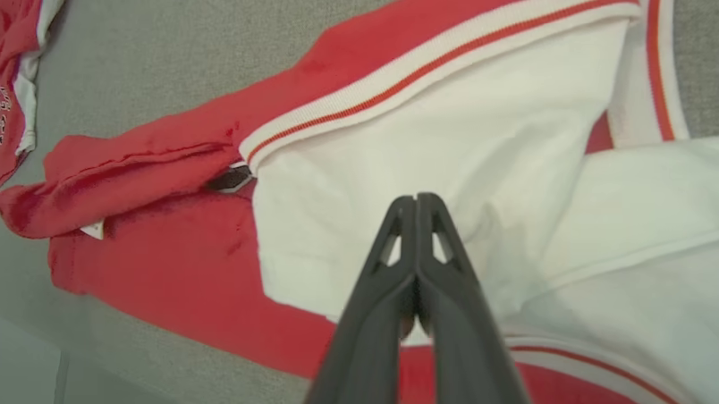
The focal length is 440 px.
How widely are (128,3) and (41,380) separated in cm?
88.9

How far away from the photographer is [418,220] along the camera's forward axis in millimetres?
97

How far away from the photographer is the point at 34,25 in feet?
1.441

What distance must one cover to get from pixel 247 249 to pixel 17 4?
0.481 metres

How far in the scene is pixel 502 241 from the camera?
0.429 ft

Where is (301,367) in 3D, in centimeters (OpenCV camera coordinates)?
(-2.6, 7.6, 21.3)

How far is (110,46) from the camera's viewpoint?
0.373 meters

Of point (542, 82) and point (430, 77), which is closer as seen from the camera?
point (542, 82)

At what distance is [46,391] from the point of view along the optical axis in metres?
0.949

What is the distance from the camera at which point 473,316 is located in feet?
0.238

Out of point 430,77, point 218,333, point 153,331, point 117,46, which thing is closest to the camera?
point 430,77

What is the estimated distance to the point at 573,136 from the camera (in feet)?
0.409

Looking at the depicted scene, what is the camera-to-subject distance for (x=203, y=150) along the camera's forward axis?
0.718ft

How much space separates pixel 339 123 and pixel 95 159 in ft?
0.605

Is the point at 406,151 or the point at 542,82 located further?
the point at 406,151

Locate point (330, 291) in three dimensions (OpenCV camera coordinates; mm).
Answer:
(-9, 29, 149)

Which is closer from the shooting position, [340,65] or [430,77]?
[430,77]

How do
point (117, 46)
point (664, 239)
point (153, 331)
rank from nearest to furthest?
point (664, 239) → point (153, 331) → point (117, 46)

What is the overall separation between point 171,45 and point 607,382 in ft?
1.055

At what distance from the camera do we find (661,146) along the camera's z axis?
12.2 centimetres

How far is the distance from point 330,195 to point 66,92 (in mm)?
365

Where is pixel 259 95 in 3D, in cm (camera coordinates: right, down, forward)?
(-4.6, -5.0, 20.8)
